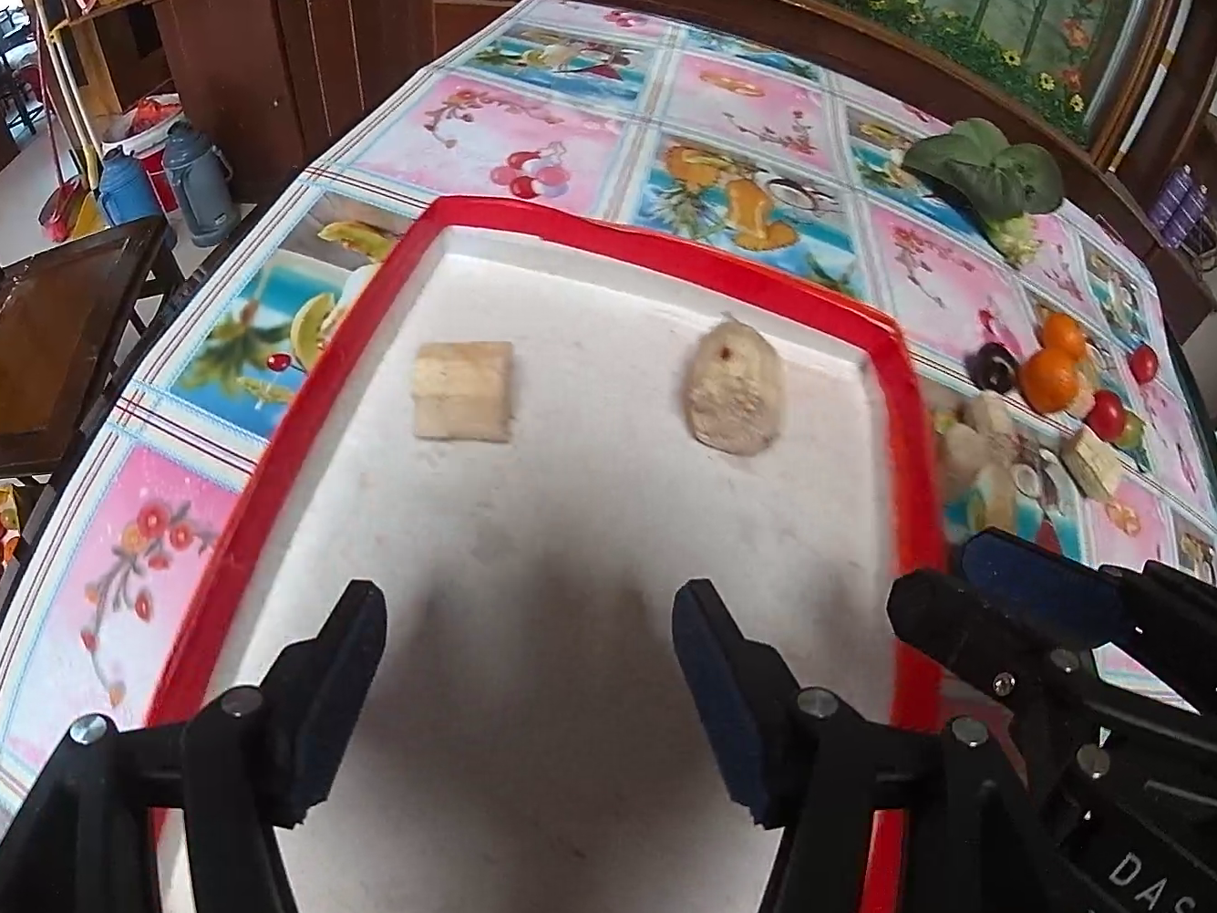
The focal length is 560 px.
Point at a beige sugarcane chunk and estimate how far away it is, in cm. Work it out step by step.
Location: (461, 381)
Opposite edges: (412, 389), (510, 392)
Span in pixels = sqrt((510 - 412)^2 + (392 - 389)^2) = 98 px
True span ≈ 2.9 cm
Depth = focal length * true span / span in pixels = 560 * 2.9 / 98 = 16.6 cm
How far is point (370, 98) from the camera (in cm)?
117.3
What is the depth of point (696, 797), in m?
0.126
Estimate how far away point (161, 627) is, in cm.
14.0
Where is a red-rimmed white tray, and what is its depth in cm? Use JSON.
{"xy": [527, 826], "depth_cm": 12.1}
